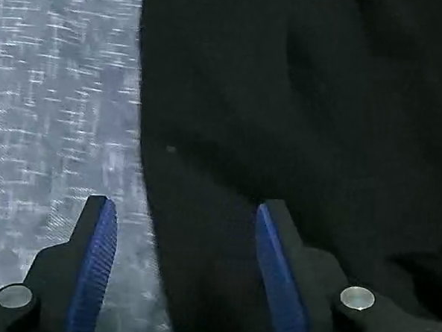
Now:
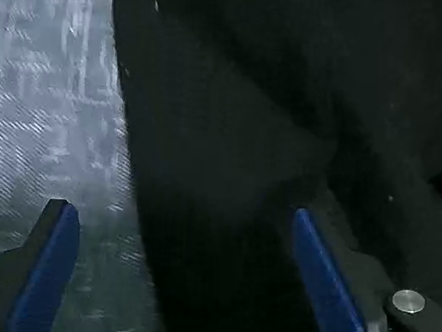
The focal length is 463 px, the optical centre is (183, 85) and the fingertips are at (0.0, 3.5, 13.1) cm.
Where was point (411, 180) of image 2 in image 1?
[369, 264]
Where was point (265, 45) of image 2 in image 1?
[257, 176]
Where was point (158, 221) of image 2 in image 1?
[179, 303]
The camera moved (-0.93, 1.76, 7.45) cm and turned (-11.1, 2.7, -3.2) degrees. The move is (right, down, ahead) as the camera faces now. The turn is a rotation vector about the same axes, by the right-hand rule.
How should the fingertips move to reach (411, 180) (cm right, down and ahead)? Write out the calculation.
Match in image 1: (369, 264)
Lens distortion: large, but it has little effect on this depth
With the camera's turn undone = (369, 264) rotated by (11.1, -2.7, 3.2) degrees = (328, 174)
Parallax in x = 328 − 411 = -83 px
Pixels from centre = 328 − 183 = 145 px
Depth = (focal length × move right − pixels from centre × move ahead) ÷ parallax = (463 × (-0.93) − 145 × 7.45) ÷ (-83) = (-430.59 − 1080.25) ÷ (-83) = -1510.84 ÷ (-83) = 18.2 cm
Right of the camera ≈ 9.9 cm
Down from the camera ≈ 4.1 cm
Offset = (right, down, depth) − fingertips = (9.9, 4.1, 18.2) − (0.0, 3.5, 13.1) = (9.9, 0.6, 5.1) cm
If I closed now, would that point be between the fingertips? no
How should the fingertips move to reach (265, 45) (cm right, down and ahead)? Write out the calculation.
Match in image 1: (257, 176)
Lens distortion: small
With the camera's turn undone = (257, 176) rotated by (11.1, -2.7, 3.2) degrees = (231, 88)
Parallax in y = 88 − 45 = 43 px
Pixels from centre = 88 − 85 = 3 px
Depth = (focal length × move down − pixels from centre × move ahead) ÷ parallax = (463 × 1.76 − 3 × 7.45) ÷ 43 = (814.88 − 22.35) ÷ 43 = 792.53 ÷ 43 = 18.4 cm
Right of the camera = (x − centre x) × depth ÷ focal length = (265 − 183) × 18.4 ÷ 463 = 3.3 cm
Down from the camera = (y − centre y) × depth ÷ focal length = (45 − 85) × 18.4 ÷ 463 = -1.6 cm
Offset = (right, down, depth) − fingertips = (3.3, -1.6, 18.4) − (0.0, 3.5, 13.1) = (3.3, -5.1, 5.3) cm
If I closed now, would that point be between the fingertips? no
